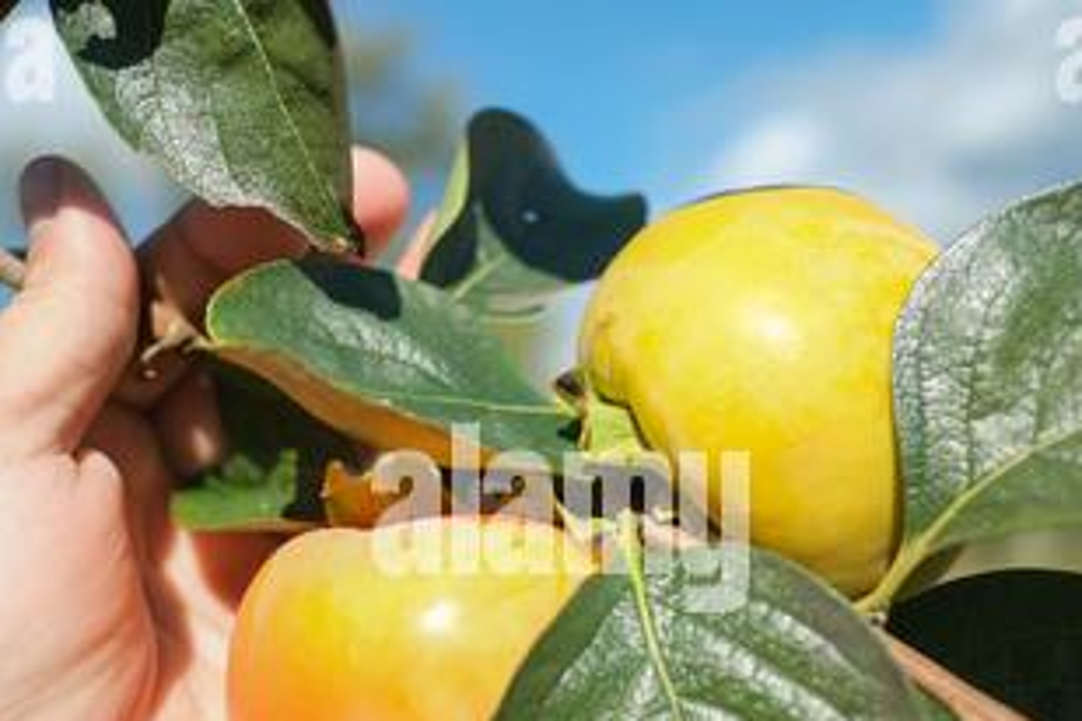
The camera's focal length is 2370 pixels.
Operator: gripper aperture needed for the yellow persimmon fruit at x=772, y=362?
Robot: about 7.3 cm
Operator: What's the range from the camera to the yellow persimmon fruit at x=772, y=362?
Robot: about 40.6 cm
